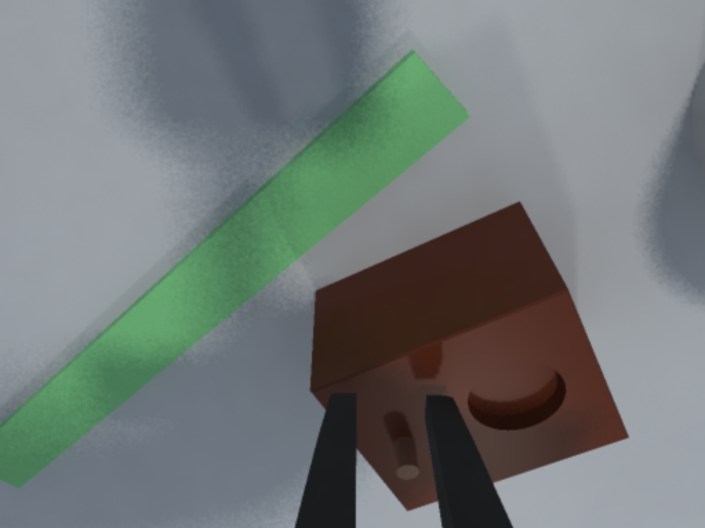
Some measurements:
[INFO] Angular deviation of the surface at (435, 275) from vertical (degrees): 0
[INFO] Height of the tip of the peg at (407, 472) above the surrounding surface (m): 0.008
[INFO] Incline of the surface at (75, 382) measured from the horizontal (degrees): 0
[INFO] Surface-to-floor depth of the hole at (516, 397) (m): 0.005
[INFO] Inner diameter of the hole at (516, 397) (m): 0.023
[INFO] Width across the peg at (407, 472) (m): 0.005
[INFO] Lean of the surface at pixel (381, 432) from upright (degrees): 90
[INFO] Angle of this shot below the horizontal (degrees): 55
